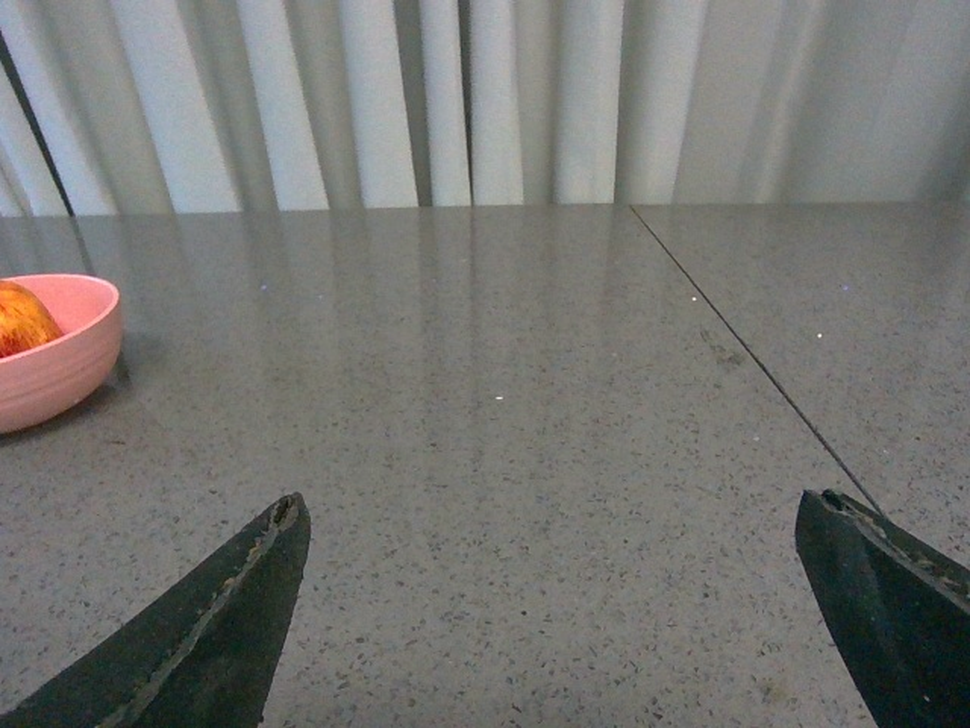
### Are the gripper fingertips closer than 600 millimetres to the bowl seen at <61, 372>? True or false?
true

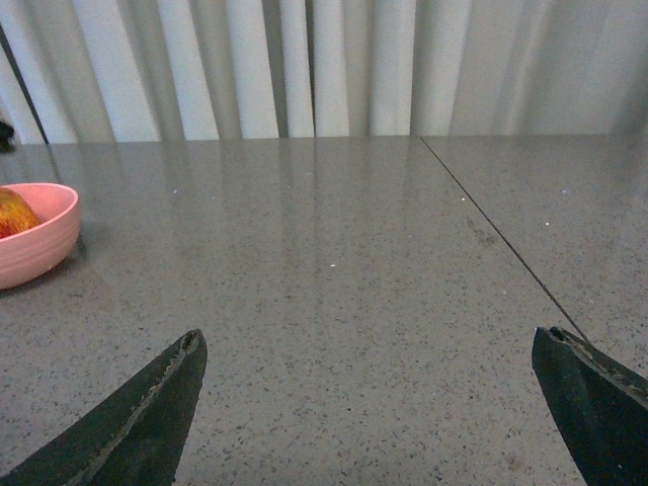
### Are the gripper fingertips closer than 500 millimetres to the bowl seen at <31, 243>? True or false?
true

